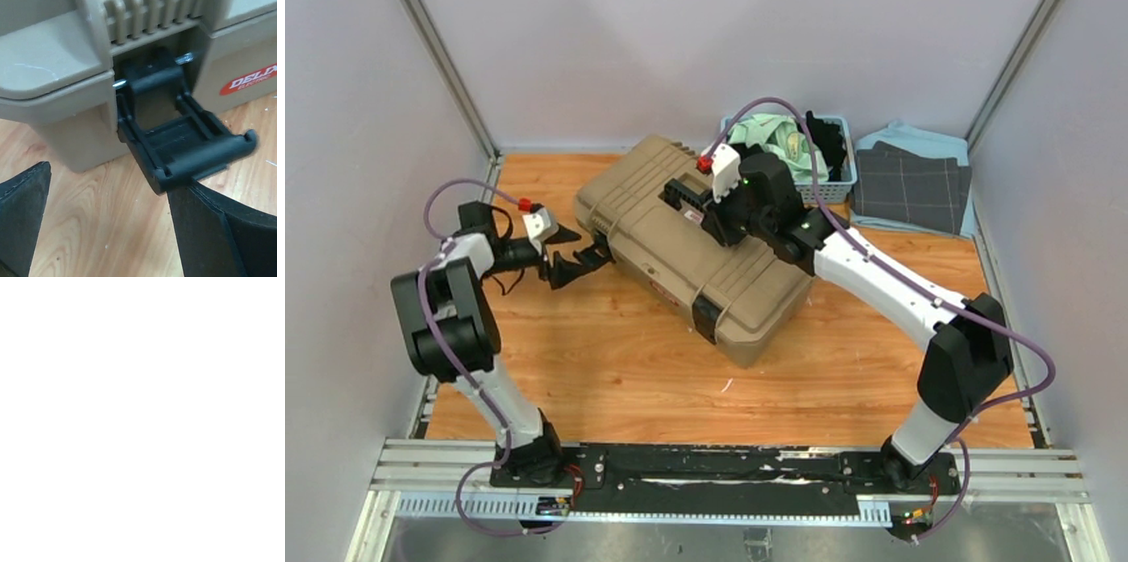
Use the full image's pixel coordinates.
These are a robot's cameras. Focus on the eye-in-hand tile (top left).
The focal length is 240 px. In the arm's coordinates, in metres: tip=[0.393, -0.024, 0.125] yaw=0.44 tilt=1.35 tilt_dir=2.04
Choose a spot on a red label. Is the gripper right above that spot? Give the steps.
Red label: pixel (258, 75)
Going straight down, the gripper lands at: (124, 207)
Offset right in the picture ≈ 0.133 m
Offset up in the picture ≈ 0.107 m
Picture right, in the arm's axes = (cos(yaw), sin(yaw)) = (cos(0.44), sin(0.44)) = (0.905, 0.426)
Picture up, in the arm's axes = (-sin(yaw), cos(yaw)) = (-0.426, 0.905)
Move = offset right · picture right + offset up · picture up = 0.133 · (0.905, 0.426) + 0.107 · (-0.426, 0.905) = (0.075, 0.153) m
Target = tip + move = (0.393, -0.024) + (0.075, 0.153) = (0.468, 0.129) m
Distance to move = √(0.075² + 0.153²) = 0.170 m
Lined up (within 0.02 m)? 0.170 ≥ 0.02, so no
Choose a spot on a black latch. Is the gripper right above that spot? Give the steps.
Black latch: pixel (185, 139)
Going straight down, the gripper lands at: (124, 207)
Offset right in the picture ≈ 0.045 m
Offset up in the picture ≈ 0.006 m
Picture right, in the arm's axes = (cos(yaw), sin(yaw)) = (cos(0.44), sin(0.44)) = (0.905, 0.426)
Picture up, in the arm's axes = (-sin(yaw), cos(yaw)) = (-0.426, 0.905)
Move = offset right · picture right + offset up · picture up = 0.045 · (0.905, 0.426) + 0.006 · (-0.426, 0.905) = (0.038, 0.025) m
Target = tip + move = (0.393, -0.024) + (0.038, 0.025) = (0.431, 0.001) m
Distance to move = √(0.038² + 0.025²) = 0.045 m
Lined up (within 0.02 m)? 0.045 ≥ 0.02, so no
